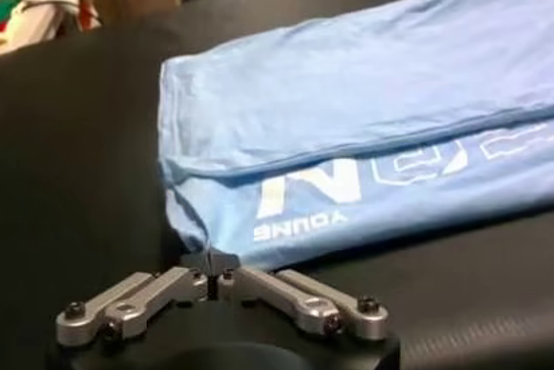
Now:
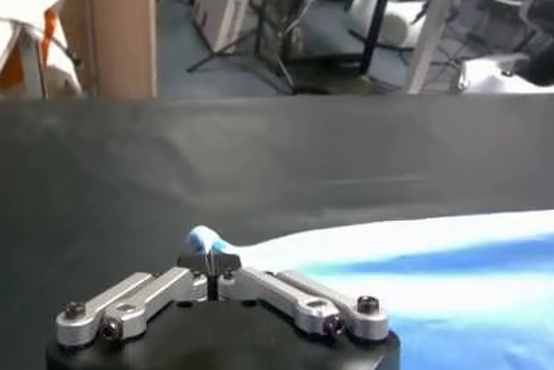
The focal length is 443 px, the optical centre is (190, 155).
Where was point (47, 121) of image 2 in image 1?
[81, 41]
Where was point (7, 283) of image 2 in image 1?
[62, 109]
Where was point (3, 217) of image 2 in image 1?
[57, 86]
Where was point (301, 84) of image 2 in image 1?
hidden
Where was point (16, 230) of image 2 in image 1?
[66, 89]
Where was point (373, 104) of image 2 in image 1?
out of view
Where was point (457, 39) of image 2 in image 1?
out of view
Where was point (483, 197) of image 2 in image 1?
out of view
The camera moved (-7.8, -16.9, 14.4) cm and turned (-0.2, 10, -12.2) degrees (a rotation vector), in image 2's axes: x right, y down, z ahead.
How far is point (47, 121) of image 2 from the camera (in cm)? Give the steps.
In image 1: (81, 41)
Lens distortion: small
Without the rotation = (81, 41) rotated by (0.2, -10, 12.2) degrees = (24, 3)
Shift in y = 3 - 121 = -118 px
Pixels from centre = 3 - 155 = -152 px
Depth = (focal length * move down - pixels from centre * move ahead) / shift = (443 * (-16.9) - (-152) * 14.4) / (-118) = (-7486.7 - (-2188.8)) / (-118) = -5297.9 / (-118) = 44.9 cm
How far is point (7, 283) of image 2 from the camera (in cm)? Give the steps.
In image 1: (62, 109)
Lens distortion: small
Without the rotation = (62, 109) rotated by (0.2, -10, 12.2) degrees = (-13, 68)
Shift in y = 68 - 283 = -215 px
Pixels from centre = 68 - 155 = -87 px
Depth = (focal length * move down - pixels from centre * move ahead) / shift = (443 * (-16.9) - (-87) * 14.4) / (-215) = (-7486.7 - (-1252.8)) / (-215) = -6233.9 / (-215) = 29.0 cm
